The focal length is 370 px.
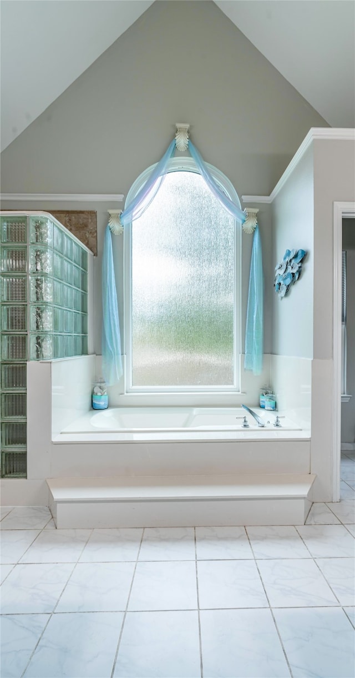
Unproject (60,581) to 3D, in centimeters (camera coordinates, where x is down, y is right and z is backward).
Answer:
(103, -50, -159)

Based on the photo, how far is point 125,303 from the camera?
323 cm

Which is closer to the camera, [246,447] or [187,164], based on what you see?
[246,447]

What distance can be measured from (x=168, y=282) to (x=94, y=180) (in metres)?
1.06

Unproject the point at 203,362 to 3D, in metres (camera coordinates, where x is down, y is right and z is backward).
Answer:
(0.21, 0.23, -3.31)

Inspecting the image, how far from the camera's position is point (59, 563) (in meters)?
1.71

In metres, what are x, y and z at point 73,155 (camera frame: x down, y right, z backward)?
(-1.55, -0.88, -3.14)

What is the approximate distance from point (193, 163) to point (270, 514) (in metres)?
2.76

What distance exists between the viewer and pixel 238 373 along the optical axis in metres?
3.28

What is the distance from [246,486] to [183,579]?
66 centimetres

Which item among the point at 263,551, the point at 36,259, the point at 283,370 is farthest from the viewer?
the point at 283,370

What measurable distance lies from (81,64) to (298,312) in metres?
2.66

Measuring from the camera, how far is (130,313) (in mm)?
3264

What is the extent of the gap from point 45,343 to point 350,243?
2.98 metres

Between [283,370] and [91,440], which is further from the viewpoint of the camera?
[283,370]

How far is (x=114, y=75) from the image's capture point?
3.12 meters

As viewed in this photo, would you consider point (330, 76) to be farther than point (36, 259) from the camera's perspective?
Yes

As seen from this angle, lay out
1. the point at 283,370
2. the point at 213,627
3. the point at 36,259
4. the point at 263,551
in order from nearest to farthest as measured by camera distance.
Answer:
1. the point at 213,627
2. the point at 263,551
3. the point at 36,259
4. the point at 283,370

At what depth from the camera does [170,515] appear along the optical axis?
203 cm

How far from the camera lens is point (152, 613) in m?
1.40

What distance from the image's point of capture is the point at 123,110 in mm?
3133

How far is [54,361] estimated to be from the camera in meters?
2.26

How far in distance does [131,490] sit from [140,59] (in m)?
3.35
